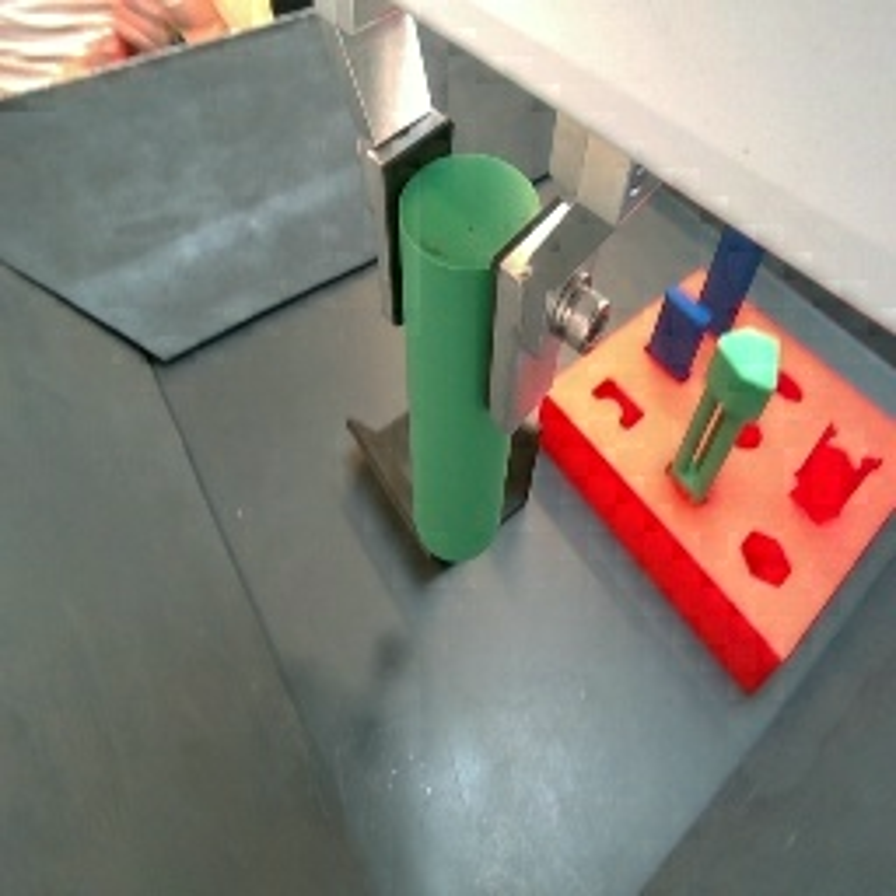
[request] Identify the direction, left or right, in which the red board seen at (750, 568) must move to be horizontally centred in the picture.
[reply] Left
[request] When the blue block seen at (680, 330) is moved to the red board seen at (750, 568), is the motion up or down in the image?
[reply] Down
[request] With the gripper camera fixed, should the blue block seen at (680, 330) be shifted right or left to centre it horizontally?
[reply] Left
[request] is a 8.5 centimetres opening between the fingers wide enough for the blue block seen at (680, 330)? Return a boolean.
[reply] True
